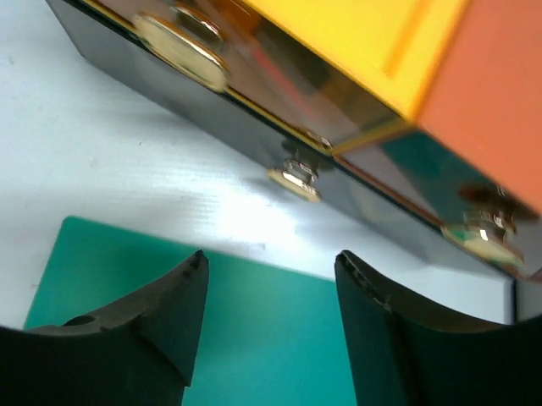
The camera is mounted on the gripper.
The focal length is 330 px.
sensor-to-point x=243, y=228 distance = 253mm
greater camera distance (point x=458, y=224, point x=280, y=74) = point x=458, y=224
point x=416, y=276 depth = 291mm
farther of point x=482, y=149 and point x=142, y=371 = point x=482, y=149
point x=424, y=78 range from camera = 122mm
